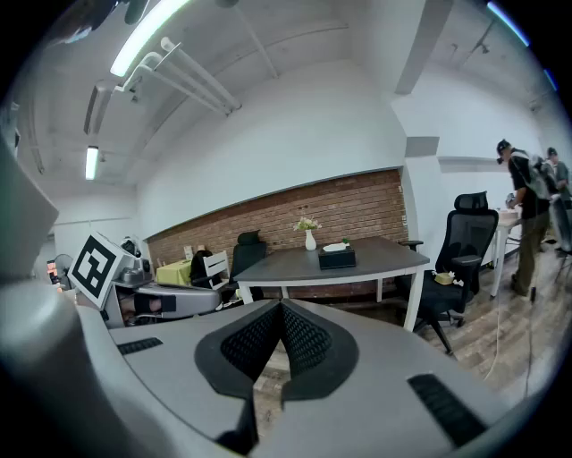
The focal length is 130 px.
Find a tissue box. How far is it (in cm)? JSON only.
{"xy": [344, 258], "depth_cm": 70.6}
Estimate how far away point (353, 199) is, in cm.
129.2
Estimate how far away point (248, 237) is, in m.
1.497
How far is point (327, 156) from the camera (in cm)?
119.2
